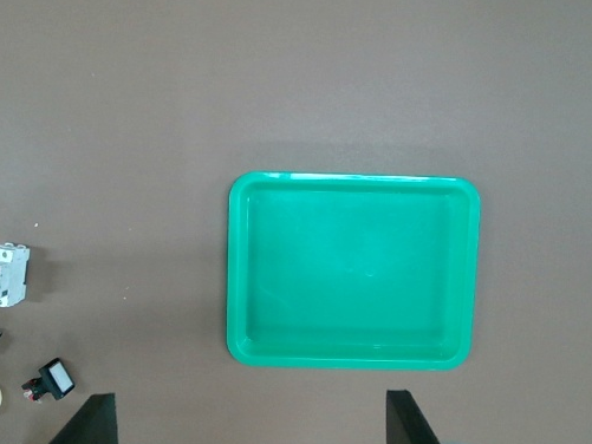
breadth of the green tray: 33.4 cm
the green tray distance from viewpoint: 63.7 cm
